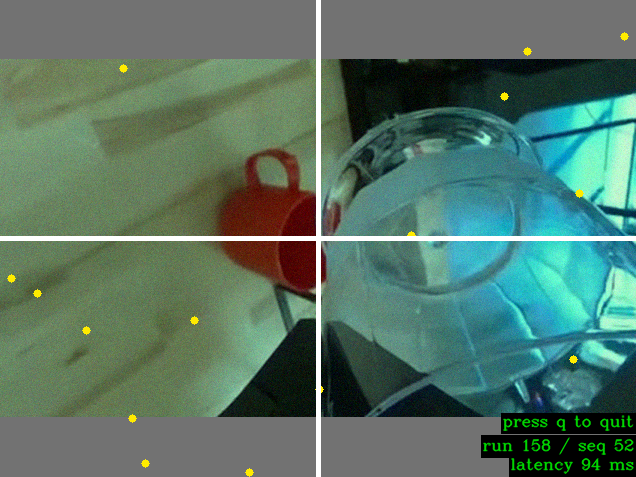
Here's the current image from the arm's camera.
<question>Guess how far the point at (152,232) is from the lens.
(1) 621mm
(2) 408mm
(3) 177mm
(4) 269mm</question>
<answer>(2) 408mm</answer>
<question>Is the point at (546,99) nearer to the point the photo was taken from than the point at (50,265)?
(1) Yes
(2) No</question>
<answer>(2) No</answer>
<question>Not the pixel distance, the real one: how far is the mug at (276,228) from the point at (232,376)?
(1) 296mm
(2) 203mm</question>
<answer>(2) 203mm</answer>
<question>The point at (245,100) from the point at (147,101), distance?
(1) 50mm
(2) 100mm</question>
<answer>(2) 100mm</answer>
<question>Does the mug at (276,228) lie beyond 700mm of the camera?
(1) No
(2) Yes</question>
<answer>(1) No</answer>
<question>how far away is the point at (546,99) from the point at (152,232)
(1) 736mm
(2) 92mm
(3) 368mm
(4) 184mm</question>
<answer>(3) 368mm</answer>
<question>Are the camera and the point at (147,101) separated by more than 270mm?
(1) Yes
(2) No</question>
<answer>(1) Yes</answer>
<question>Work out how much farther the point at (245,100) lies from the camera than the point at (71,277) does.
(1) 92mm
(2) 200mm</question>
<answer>(1) 92mm</answer>
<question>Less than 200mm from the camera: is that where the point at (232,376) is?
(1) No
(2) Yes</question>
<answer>(1) No</answer>
